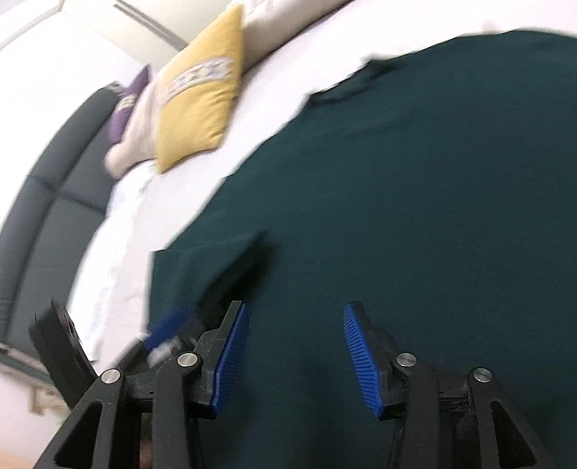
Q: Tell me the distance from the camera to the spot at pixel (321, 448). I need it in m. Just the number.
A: 0.122
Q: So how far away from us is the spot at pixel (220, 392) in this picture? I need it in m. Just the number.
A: 0.068
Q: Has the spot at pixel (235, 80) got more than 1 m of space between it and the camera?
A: No.
